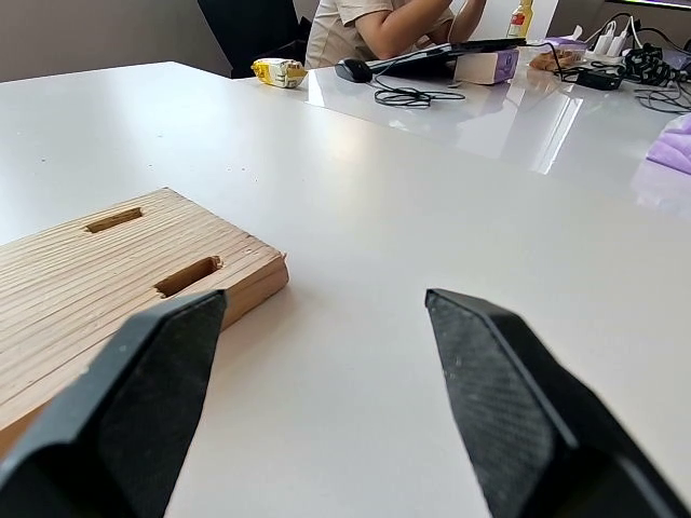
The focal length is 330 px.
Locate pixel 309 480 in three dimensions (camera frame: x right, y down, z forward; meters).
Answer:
(-0.012, 0.083, 0.134)

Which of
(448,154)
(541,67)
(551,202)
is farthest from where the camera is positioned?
(541,67)

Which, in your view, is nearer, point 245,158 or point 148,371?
point 148,371

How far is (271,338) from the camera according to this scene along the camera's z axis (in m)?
0.187

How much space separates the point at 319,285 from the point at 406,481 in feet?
0.407

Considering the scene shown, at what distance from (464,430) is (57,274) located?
211 millimetres

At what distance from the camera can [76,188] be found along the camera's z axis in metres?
0.306

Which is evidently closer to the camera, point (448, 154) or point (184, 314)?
point (184, 314)

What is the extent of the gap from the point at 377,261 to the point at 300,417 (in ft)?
0.417

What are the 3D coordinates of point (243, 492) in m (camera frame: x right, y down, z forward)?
(-0.038, 0.085, 0.129)

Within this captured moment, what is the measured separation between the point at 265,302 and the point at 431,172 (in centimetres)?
25.6

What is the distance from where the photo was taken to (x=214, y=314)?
0.095m

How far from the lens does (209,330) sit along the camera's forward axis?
9.1 centimetres

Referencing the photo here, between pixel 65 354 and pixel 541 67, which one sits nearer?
pixel 65 354

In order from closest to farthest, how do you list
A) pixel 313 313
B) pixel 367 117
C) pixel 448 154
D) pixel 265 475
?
pixel 265 475 → pixel 313 313 → pixel 448 154 → pixel 367 117

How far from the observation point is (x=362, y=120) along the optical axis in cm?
49.6

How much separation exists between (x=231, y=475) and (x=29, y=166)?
395 mm

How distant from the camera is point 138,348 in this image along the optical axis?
0.064 metres

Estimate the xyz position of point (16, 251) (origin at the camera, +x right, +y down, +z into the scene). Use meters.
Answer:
(-0.189, -0.015, 0.190)

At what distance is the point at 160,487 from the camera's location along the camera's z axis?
0.222 feet

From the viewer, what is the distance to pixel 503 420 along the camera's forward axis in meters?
0.063

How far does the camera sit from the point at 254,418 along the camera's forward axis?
152mm

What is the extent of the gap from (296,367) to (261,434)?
0.120ft
